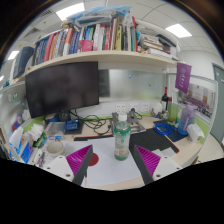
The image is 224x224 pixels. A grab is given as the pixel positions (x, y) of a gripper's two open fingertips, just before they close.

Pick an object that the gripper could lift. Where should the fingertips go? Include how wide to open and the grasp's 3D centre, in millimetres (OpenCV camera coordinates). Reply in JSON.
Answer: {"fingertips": [[114, 123], [130, 123]], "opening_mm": 53, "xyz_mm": [34, 41, 294]}

